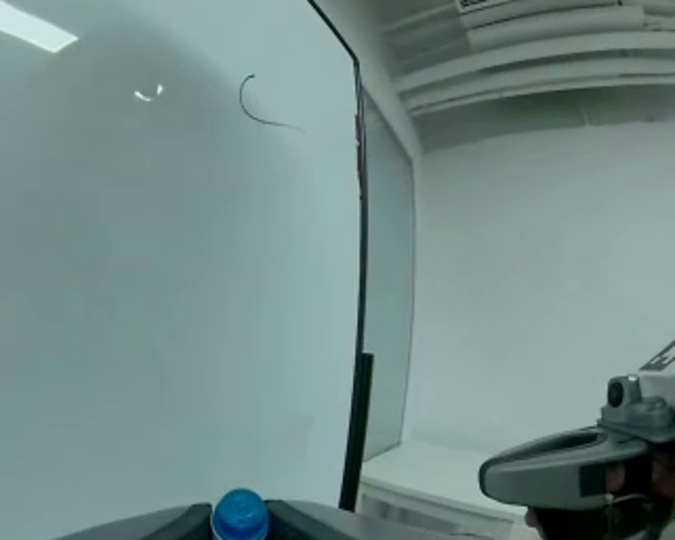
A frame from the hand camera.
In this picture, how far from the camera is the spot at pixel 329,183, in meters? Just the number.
0.441
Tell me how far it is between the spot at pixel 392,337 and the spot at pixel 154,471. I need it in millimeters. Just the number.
1375
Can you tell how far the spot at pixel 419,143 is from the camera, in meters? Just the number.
2.288
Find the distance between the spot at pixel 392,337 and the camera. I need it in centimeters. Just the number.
147.3
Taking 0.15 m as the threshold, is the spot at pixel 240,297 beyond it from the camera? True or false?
True.
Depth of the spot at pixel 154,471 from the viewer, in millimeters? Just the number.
159
